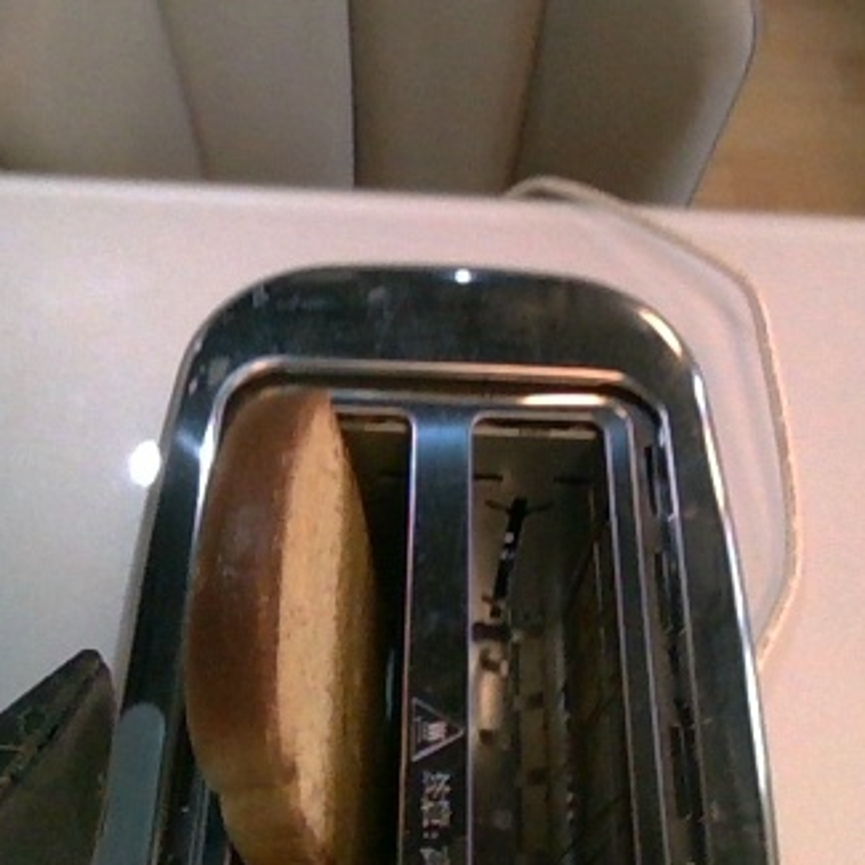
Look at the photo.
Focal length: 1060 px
- the toaster sideways correction: Right by 0.050m
- hand lateral shift for the bread: Left by 0.044m
